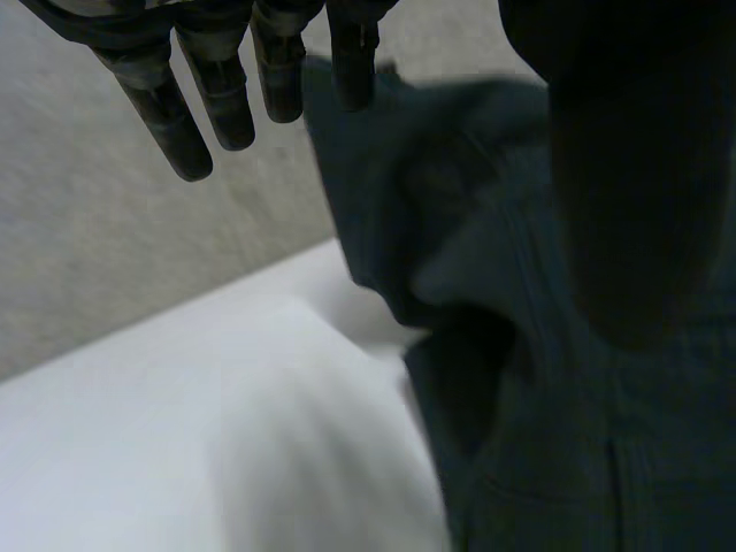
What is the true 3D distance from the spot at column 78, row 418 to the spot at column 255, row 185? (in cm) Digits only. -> 36.5
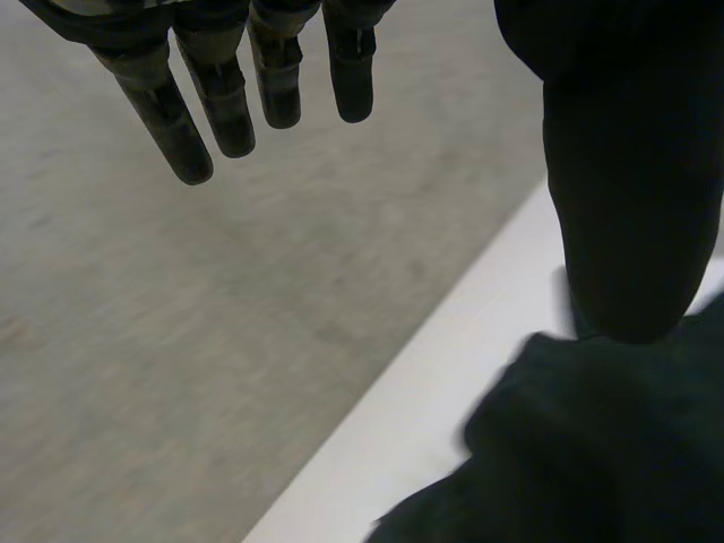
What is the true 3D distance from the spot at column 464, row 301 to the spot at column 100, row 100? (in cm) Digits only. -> 60.3
